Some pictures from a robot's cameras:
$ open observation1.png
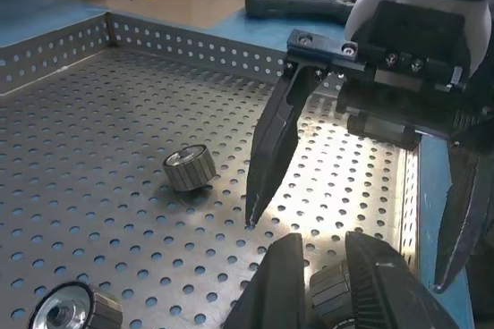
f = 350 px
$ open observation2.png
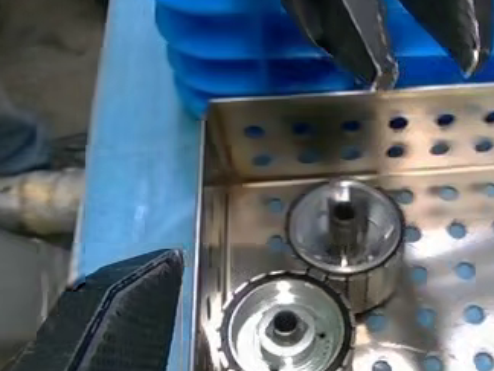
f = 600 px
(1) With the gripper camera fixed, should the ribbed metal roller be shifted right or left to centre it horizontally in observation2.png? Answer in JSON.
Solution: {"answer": "left"}
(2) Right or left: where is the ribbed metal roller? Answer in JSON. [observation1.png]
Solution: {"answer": "left"}
